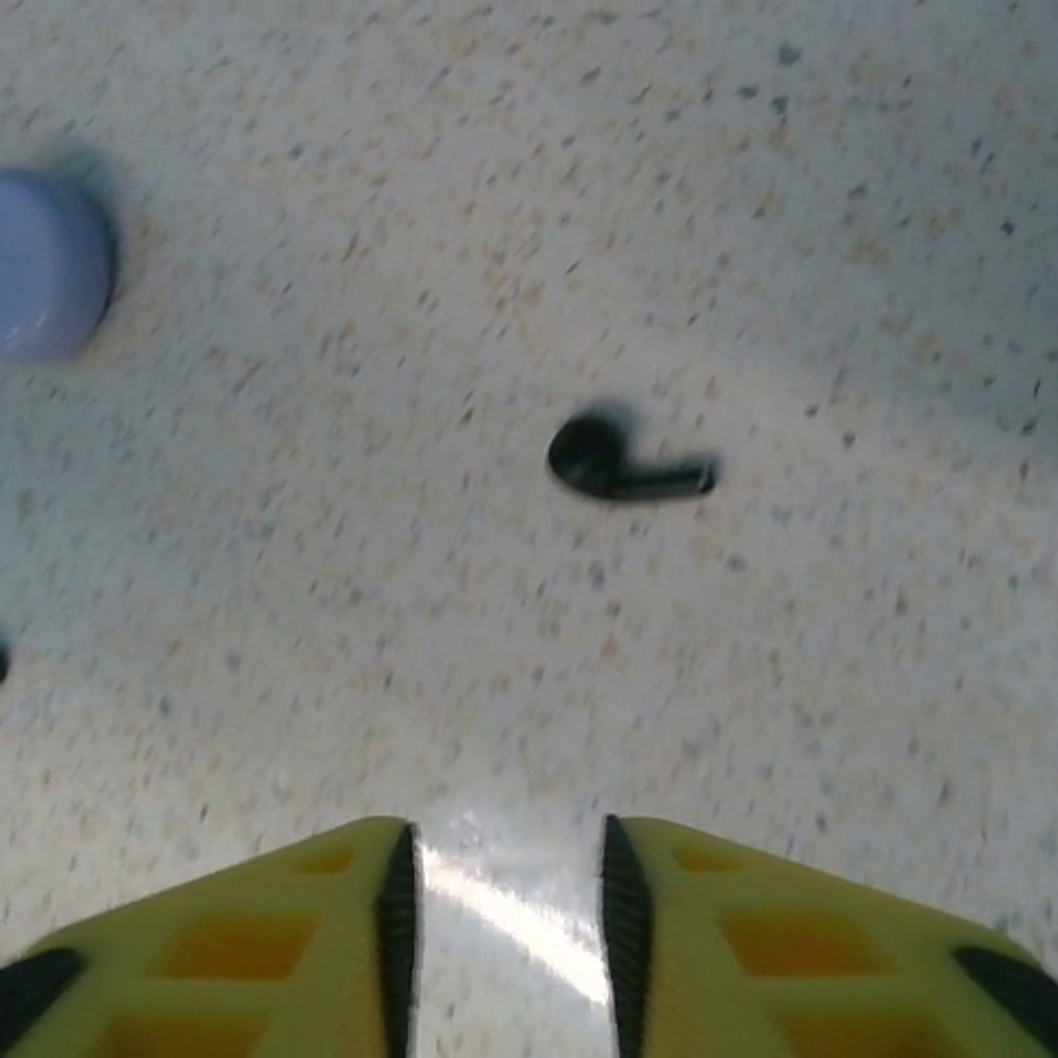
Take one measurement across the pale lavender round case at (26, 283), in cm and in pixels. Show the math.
Real span ≈ 4.7 cm
Edge pixels: (26, 170), (26, 362)
Apparent span = 362 − 170 = 192 px
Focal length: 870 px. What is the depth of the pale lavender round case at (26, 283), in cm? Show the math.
Depth = focal length × real span / apparent span = 870 × 4.7 / 192 = 21.3 cm
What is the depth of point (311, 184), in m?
0.201
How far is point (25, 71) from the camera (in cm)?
23.3
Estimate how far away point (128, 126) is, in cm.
22.1
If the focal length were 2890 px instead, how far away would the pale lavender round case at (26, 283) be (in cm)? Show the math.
Depth = focal length × real span / apparent span = 2890 × 4.7 / 192 = 70.7 cm
